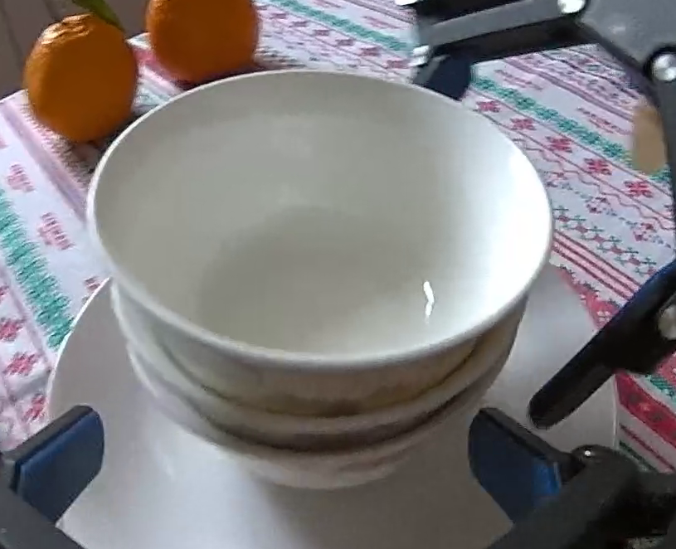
Does the gap between the lens and the spot at <65, 189> exceed 80cm?
No.
Where along the depth axis is the spot at <519, 363>, counting from the camera?
It's about 21.0cm away.
how much further back is the spot at <346, 37> compared to the spot at <60, 139>
The spot at <346, 37> is 8.6cm farther back.
Which one is more distant from the lens: the spot at <174, 170> or the spot at <411, 495>?
The spot at <411, 495> sits farther back.
What's the z-distance of the spot at <484, 249> from the camera?
Roughly 15.9cm from the viewpoint.
